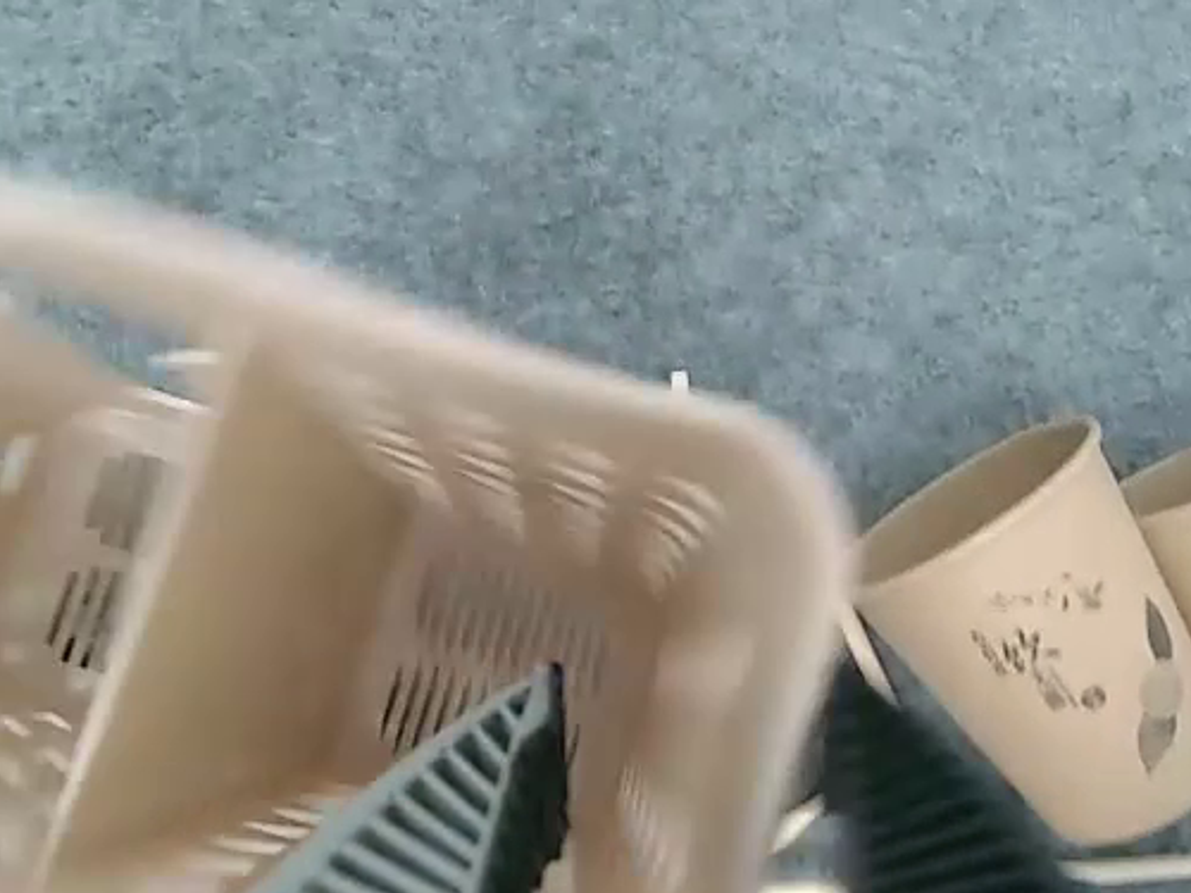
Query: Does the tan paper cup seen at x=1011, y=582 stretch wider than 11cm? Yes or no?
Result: No.
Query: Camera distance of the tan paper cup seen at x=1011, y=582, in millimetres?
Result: Approximately 226mm.
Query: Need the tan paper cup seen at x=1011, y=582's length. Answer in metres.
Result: Approximately 0.107m.
